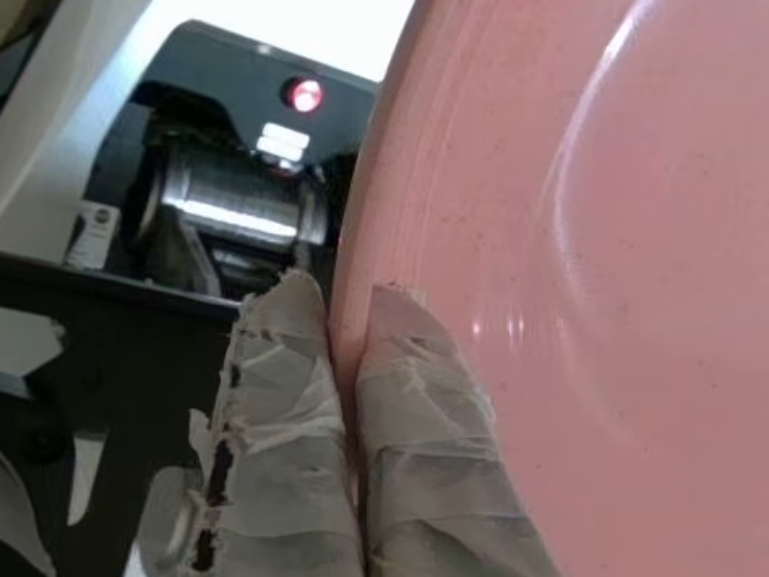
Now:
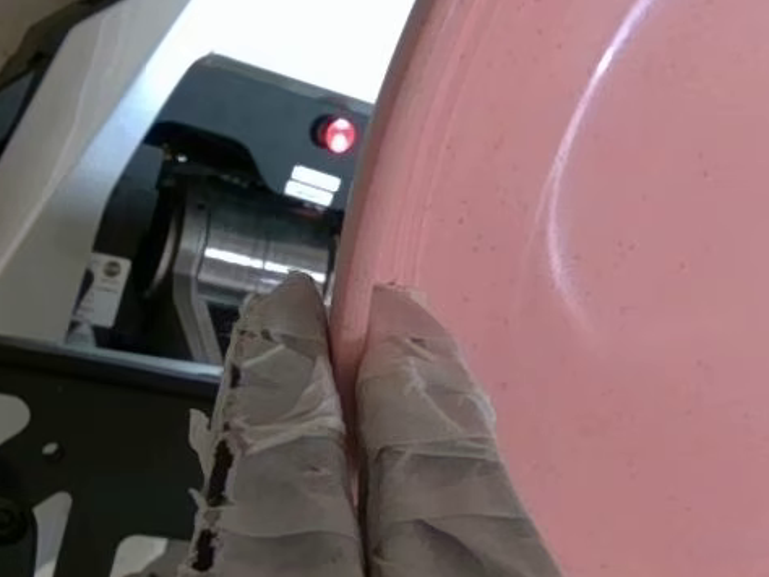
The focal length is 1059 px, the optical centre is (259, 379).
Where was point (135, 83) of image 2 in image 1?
[122, 46]
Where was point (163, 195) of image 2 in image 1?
[148, 151]
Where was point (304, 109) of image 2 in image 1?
[275, 72]
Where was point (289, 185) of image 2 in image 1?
[261, 141]
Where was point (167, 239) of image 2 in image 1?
[152, 191]
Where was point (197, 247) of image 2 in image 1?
[179, 199]
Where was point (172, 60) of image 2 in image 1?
[156, 26]
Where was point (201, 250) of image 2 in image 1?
[183, 202]
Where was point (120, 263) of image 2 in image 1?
[110, 211]
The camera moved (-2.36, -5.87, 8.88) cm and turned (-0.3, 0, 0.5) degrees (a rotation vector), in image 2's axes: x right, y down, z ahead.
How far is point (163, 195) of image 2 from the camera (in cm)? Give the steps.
In image 1: (148, 151)
Lens distortion: small
Corrected for the turn = (148, 151) rotated by (0.3, 0, -0.5) degrees = (146, 146)
Shift in y = 146 - 195 = -49 px
Pixels from centre = 146 - 379 = -233 px
Depth = (focal length · move down - pixels from centre · move ahead) / shift = (1059 · (-5.87) - (-233) · 8.88) / (-49) = (-6216.33 - (-2069.04)) / (-49) = -4147.29 / (-49) = 84.6 cm
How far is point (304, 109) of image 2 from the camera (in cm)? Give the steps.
In image 1: (275, 72)
Lens distortion: small
Corrected for the turn = (275, 72) rotated by (0.3, 0, -0.5) degrees = (272, 66)
Shift in y = 66 - 109 = -43 px
Pixels from centre = 66 - 379 = -313 px
Depth = (focal length · move down - pixels from centre · move ahead) / shift = (1059 · (-5.87) - (-313) · 8.88) / (-43) = (-6216.33 - (-2779.44)) / (-43) = -3436.89 / (-43) = 79.9 cm
